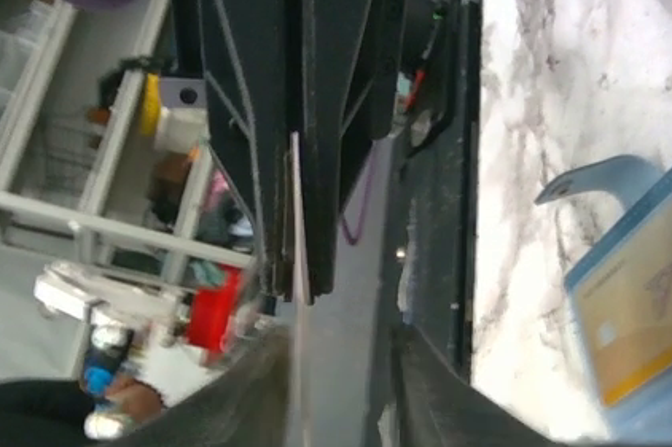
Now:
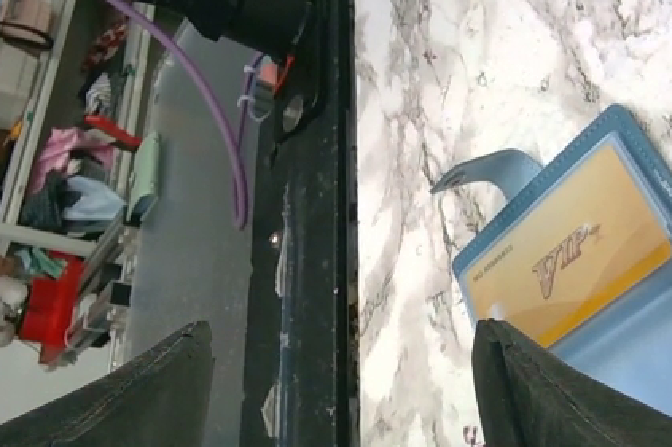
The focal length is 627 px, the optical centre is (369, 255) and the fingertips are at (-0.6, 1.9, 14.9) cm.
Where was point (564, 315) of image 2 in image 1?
out of view
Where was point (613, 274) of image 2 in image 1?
out of view
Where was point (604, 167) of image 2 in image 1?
out of view
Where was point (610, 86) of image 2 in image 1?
out of view
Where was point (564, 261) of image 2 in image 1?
out of view
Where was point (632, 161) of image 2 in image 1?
out of view
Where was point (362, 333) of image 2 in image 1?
[475, 350]
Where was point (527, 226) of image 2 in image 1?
[642, 239]
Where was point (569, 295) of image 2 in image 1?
out of view
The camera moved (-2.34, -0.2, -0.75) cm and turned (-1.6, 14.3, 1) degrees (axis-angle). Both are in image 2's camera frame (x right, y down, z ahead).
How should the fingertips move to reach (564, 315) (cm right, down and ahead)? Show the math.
Same point in image 1: out of view, so can't triangulate
Estimated depth ≈ 22.7 cm
Right of the camera = (x − centre x) × depth / focal length = (564 − 369) × 22.7 / 627 = 7.1 cm
Down from the camera = (y − centre y) × depth / focal length = (315 − 255) × 22.7 / 627 = 2.2 cm
From the fingertips = (right, down, depth) − fingertips = (7.1, 2.2, 22.7) − (-0.6, 1.9, 14.9) = (7.7, 0.3, 7.8) cm
If I closed now, would that point be between the fingertips? no
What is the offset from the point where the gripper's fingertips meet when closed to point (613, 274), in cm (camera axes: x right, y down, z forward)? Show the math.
Same point in image 1: out of view, so can't triangulate
Estimated depth ≈ 21.3 cm
Right of the camera = (x − centre x) × depth / focal length = (613 − 369) × 21.3 / 627 = 8.3 cm
Down from the camera = (y − centre y) × depth / focal length = (274 − 255) × 21.3 / 627 = 0.6 cm
From the fingertips = (right, down, depth) − fingertips = (8.3, 0.6, 21.3) − (-0.6, 1.9, 14.9) = (8.9, -1.3, 6.4) cm
If I closed now, would that point be between the fingertips? no
